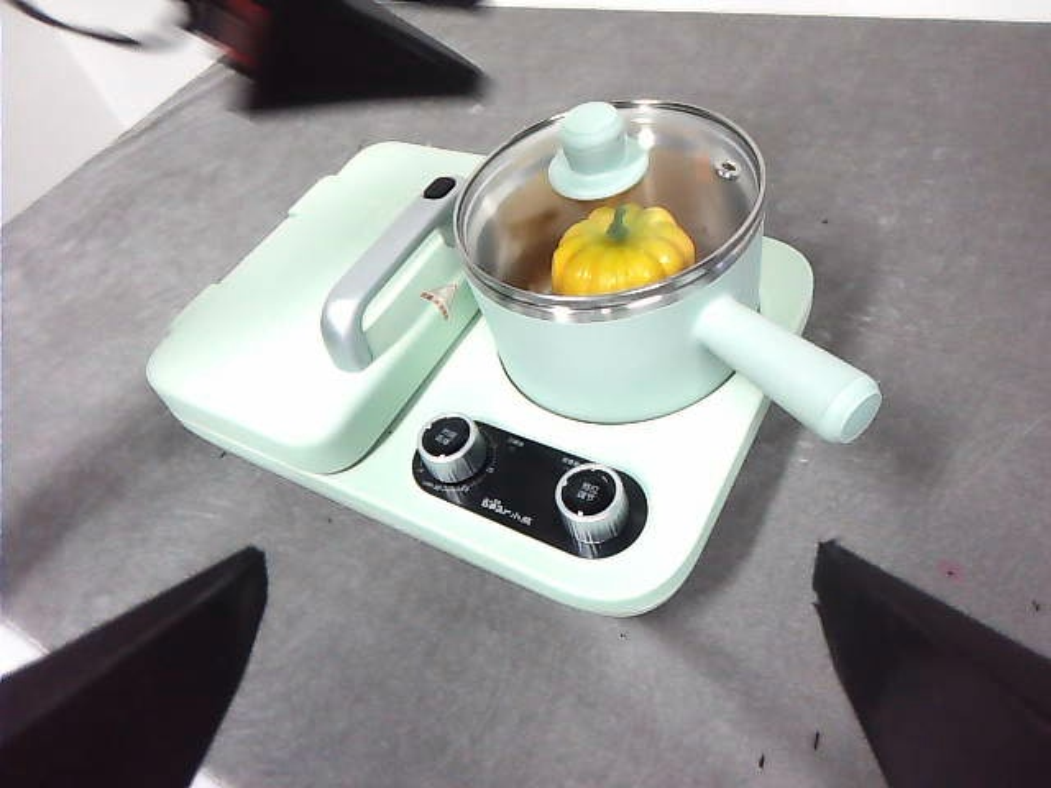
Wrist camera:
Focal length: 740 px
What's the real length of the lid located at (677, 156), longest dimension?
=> About 153 mm
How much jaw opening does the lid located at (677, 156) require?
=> About 98 mm
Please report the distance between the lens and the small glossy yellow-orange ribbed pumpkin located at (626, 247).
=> About 400 mm
